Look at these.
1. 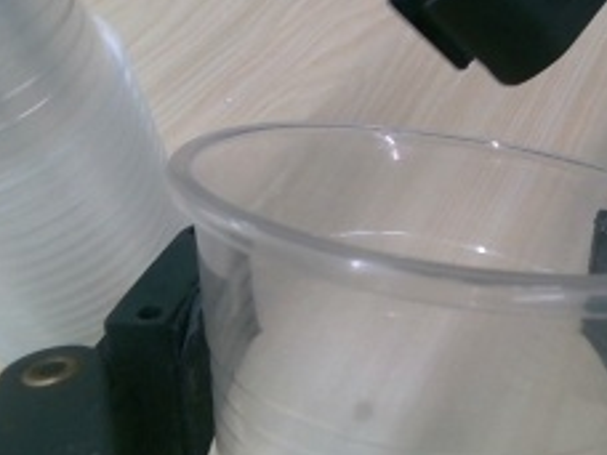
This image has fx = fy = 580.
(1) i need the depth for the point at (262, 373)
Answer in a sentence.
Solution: The photo places the point at (262, 373) at a depth of 7.0 cm.
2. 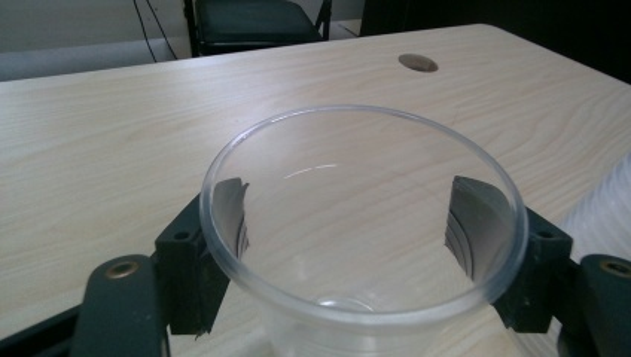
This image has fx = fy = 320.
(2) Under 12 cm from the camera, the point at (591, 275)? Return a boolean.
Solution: true
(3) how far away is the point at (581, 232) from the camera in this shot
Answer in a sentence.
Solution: From where the picture was taken, the point at (581, 232) is about 12.9 cm away.
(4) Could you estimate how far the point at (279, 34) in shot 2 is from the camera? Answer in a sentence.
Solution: From the look of it, the point at (279, 34) in shot 2 is 98.8 cm from the camera.
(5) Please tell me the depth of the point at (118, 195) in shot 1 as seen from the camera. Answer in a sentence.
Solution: Along the camera's viewing axis, the point at (118, 195) in shot 1 is 14.5 cm out.
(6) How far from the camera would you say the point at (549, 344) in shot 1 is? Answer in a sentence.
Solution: The point at (549, 344) in shot 1 sits 5.9 cm from the camera.
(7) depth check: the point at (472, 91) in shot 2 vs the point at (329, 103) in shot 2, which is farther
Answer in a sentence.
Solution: Of the point at (472, 91) in shot 2 and the point at (329, 103) in shot 2, the one sitting further away is the point at (472, 91) in shot 2.
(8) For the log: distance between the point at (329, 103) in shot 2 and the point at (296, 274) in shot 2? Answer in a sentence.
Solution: Measured in 3D, the distance from the point at (329, 103) in shot 2 to the point at (296, 274) in shot 2 is 17.7 cm.
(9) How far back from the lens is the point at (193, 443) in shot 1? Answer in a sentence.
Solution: The scene depth at the point at (193, 443) in shot 1 is 8.0 cm.
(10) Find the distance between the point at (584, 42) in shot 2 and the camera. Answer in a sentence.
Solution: Along the camera's viewing axis, the point at (584, 42) in shot 2 is 79.4 cm out.
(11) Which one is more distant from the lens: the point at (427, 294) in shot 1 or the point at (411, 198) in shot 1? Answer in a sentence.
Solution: Comparing how far the point at (427, 294) in shot 1 and the point at (411, 198) in shot 1 are from the camera, the farther is the point at (411, 198) in shot 1.
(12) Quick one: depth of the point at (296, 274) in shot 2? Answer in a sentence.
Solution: The range from the camera to the point at (296, 274) in shot 2 is 17.0 cm.
